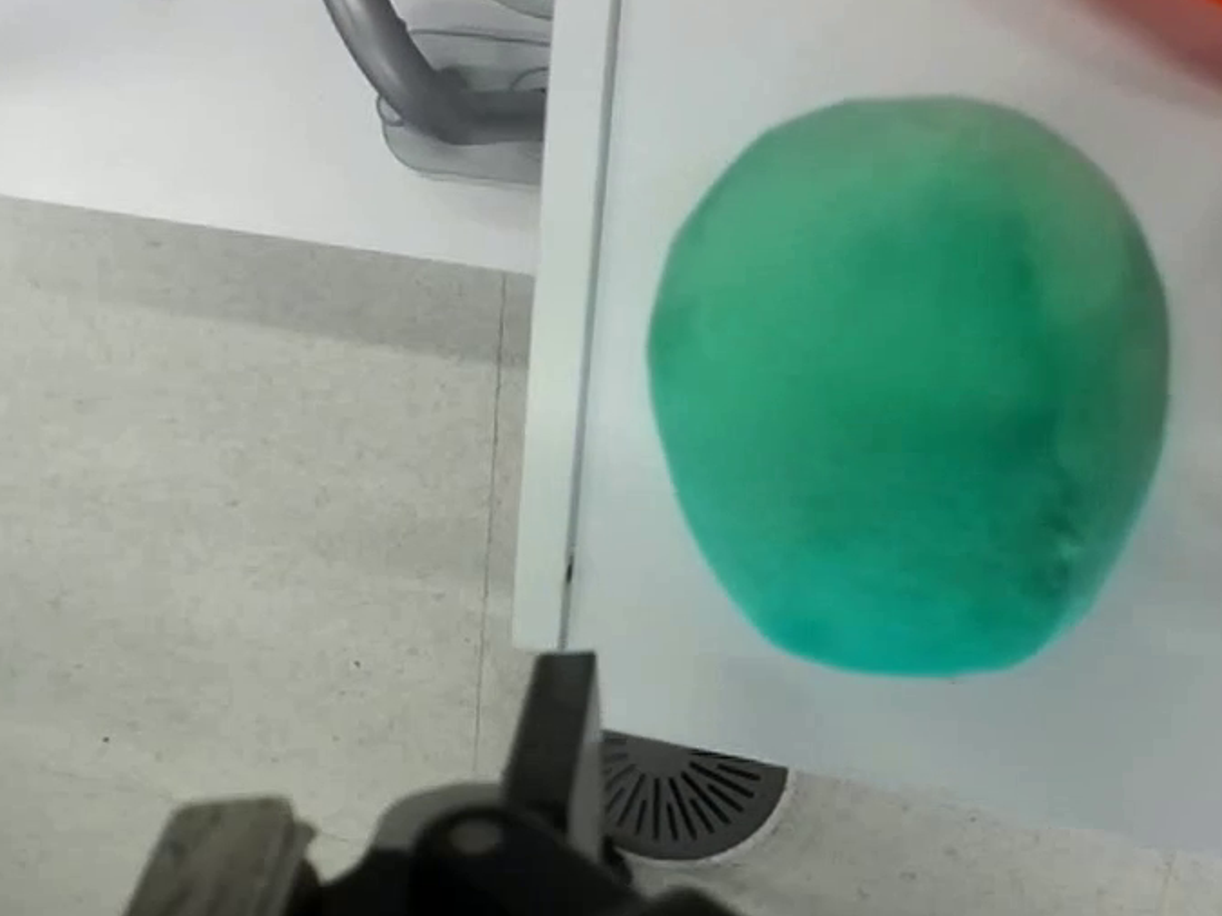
Operator: is the green pee plush toy thinner than 4 in across
Robot: yes
